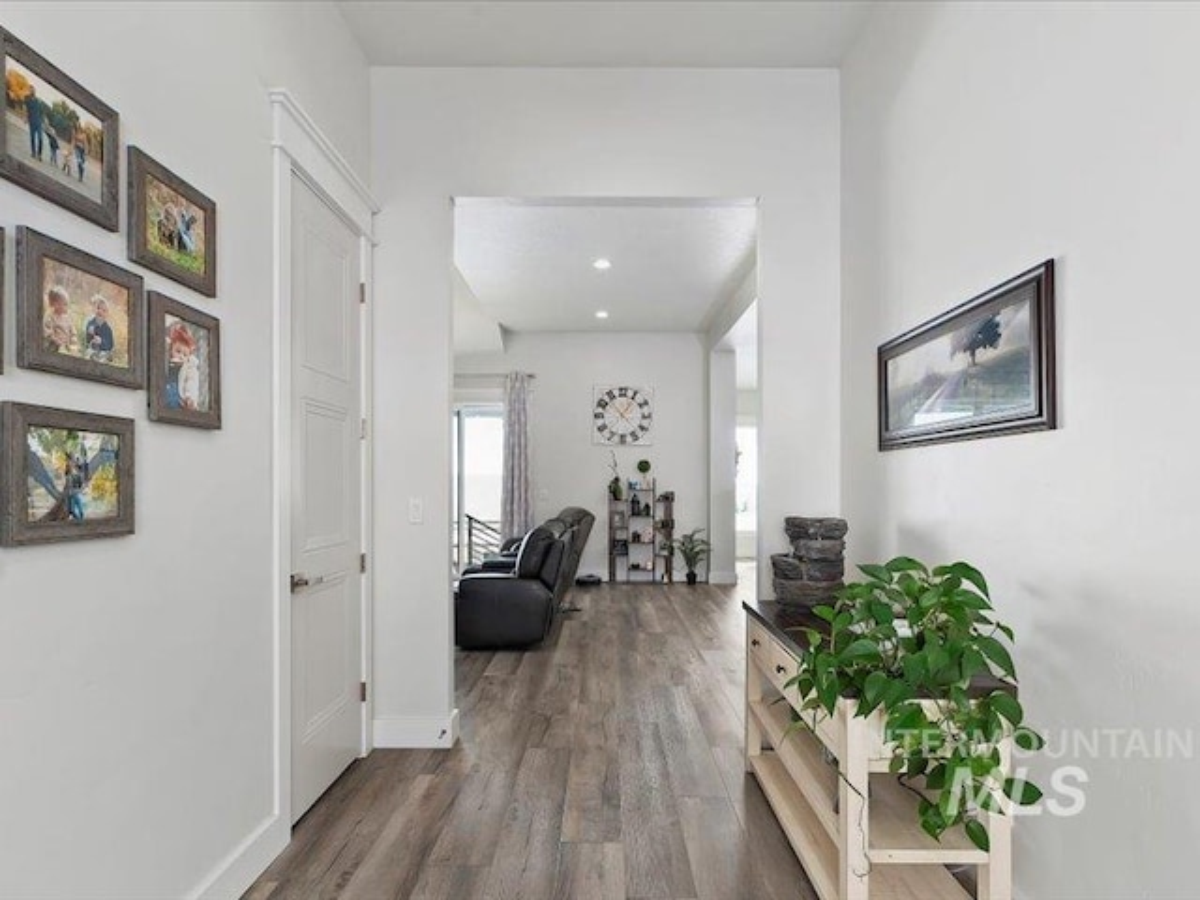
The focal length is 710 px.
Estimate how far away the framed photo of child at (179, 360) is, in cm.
178.4
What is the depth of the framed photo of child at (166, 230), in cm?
174.6
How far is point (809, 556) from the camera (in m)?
2.646
